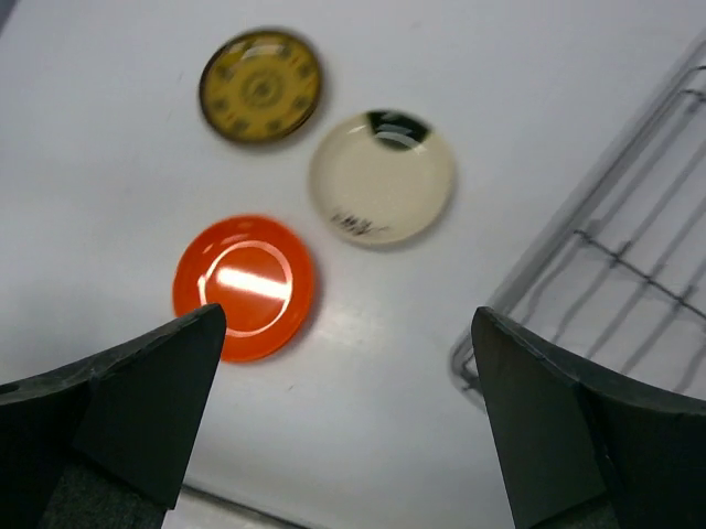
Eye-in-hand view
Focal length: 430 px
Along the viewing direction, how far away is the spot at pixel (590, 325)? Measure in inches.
Somewhere near 15.9 inches.
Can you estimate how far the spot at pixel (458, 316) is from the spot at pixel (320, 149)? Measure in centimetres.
approx 24.1 centimetres
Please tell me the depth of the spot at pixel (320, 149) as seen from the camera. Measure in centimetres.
The depth is 49.3 centimetres.
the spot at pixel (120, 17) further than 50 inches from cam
No.
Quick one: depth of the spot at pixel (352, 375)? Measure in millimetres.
I'd estimate 424 millimetres.
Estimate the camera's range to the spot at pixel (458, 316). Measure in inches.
Somewhere near 16.8 inches.
